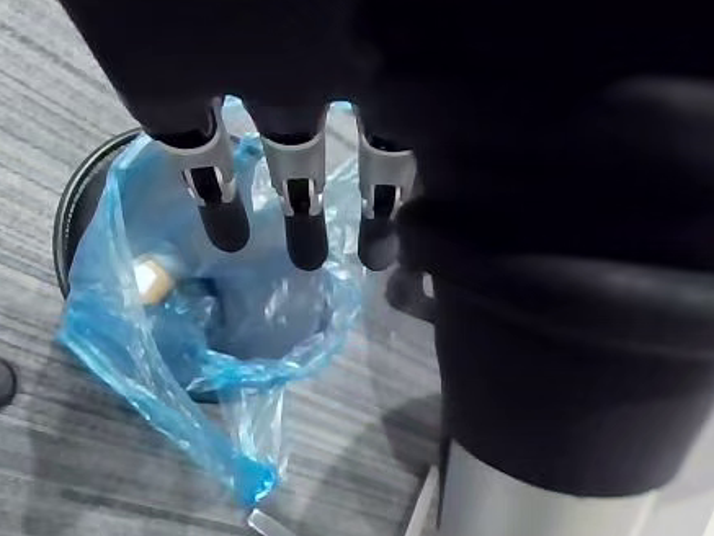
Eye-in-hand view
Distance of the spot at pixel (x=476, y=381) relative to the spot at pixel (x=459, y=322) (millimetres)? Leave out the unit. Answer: 9
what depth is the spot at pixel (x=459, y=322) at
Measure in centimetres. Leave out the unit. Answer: 6.8
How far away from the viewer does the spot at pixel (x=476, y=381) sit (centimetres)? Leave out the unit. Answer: 6.9
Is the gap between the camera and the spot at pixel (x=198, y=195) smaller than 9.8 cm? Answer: No
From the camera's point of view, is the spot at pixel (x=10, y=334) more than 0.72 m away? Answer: No
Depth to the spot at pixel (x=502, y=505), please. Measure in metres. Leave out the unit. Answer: 0.072
